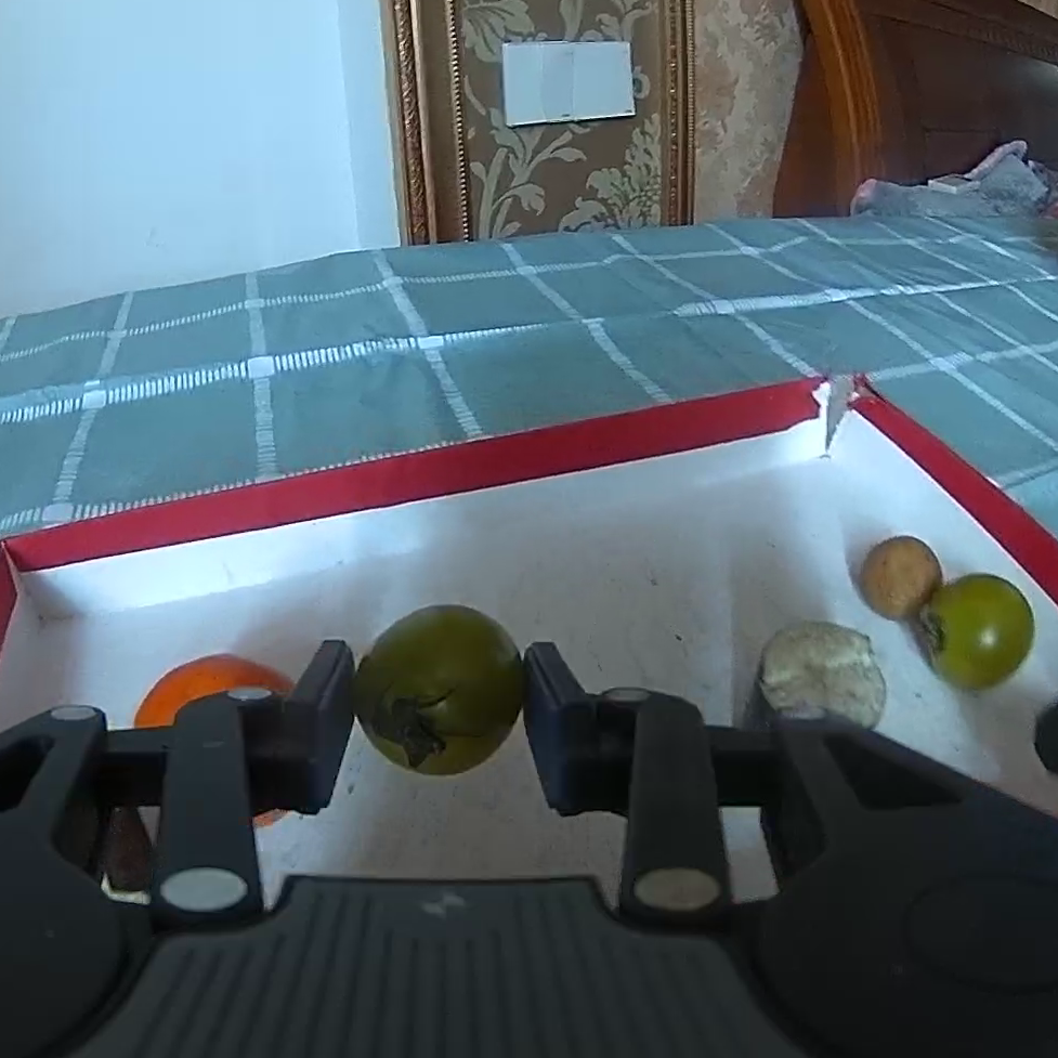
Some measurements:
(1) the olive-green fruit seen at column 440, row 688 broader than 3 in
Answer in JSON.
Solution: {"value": false}
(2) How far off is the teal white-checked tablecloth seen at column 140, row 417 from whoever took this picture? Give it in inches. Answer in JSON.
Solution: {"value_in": 14.7}
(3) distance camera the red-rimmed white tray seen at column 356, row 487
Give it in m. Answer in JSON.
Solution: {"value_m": 0.260}
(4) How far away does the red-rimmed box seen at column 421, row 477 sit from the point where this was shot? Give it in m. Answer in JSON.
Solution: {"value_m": 0.264}
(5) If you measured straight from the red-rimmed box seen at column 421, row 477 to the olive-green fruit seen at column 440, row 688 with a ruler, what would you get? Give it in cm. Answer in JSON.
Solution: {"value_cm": 13.3}
